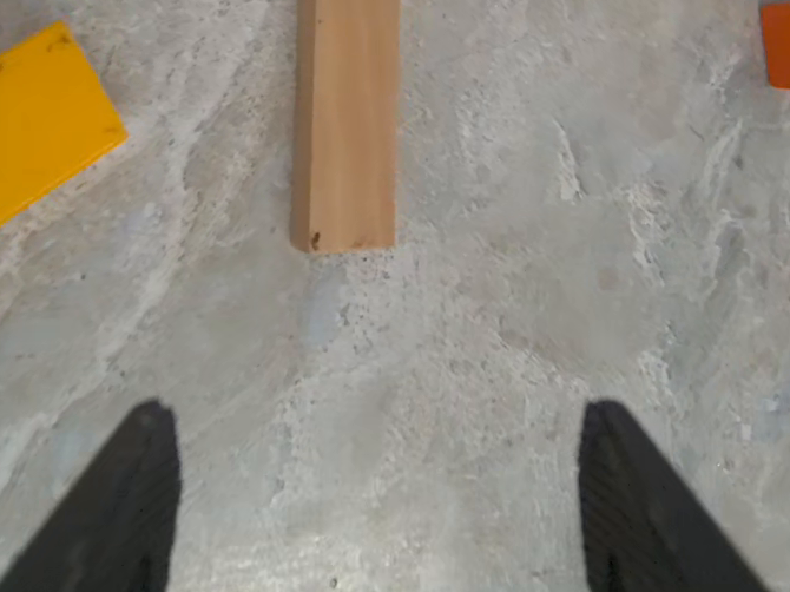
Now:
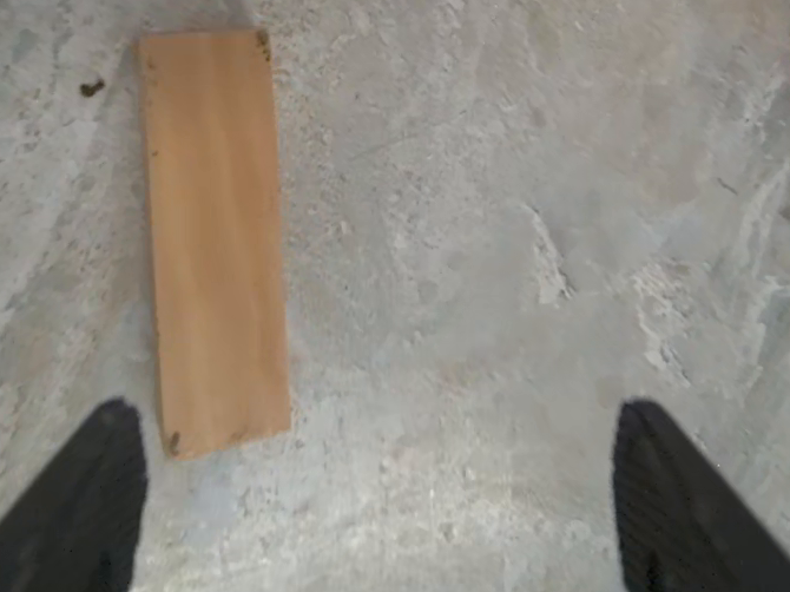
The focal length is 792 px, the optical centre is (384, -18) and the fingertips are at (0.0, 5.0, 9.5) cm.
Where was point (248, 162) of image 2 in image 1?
[380, 44]
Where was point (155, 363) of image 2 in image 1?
[297, 187]
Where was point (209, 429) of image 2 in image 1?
[340, 236]
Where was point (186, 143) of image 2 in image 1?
[341, 21]
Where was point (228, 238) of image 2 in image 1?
[363, 98]
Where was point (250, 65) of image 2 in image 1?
out of view
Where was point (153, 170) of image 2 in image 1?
[317, 37]
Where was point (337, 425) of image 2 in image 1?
[414, 266]
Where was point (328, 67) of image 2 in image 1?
out of view
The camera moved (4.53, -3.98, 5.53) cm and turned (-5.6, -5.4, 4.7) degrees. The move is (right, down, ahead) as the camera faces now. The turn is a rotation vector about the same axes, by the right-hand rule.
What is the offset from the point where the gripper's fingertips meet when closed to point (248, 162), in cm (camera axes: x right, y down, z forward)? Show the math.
In image 1: (380, 44)
Lens distortion: small
Without the rotation = (380, 44) rotated by (5.6, 5.4, -4.7) degrees = (457, -36)
Shift in x = 457 - 248 = 209 px
Pixels from centre = 457 - 384 = 73 px
Depth = (focal length * move right - pixels from centre * move ahead) / shift = (792 * 4.53 - 73 * 5.53) / 209 = (3587.76 - 403.69) / 209 = 3184.07 / 209 = 15.2 cm
Right of the camera ≈ -2.6 cm
Down from the camera ≈ 3.2 cm
From the fingertips = (right, down, depth) - fingertips = (-2.6, 3.2, 15.2) - (0.0, 5.0, 9.5) = (-2.6, -1.8, 5.7) cm
Between the fingers? no
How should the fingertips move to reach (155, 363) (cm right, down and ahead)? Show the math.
In image 1: (297, 187)
Lens distortion: small
Without the rotation = (297, 187) rotated by (5.6, 5.4, -4.7) degrees = (386, 109)
Shift in y = 109 - 363 = -254 px
Pixels from centre = 109 - (-18) = 127 px
Depth = (focal length * move down - pixels from centre * move ahead) / shift = (792 * (-3.98) - 127 * 5.53) / (-254) = (-3152.16 - 702.31) / (-254) = -3854.47 / (-254) = 15.2 cm
Right of the camera ≈ -4.4 cm
Down from the camera ≈ 6.8 cm
From the fingertips = (right, down, depth) - fingertips = (-4.4, 6.8, 15.2) - (0.0, 5.0, 9.5) = (-4.4, 1.8, 5.7) cm
Between the fingers? no
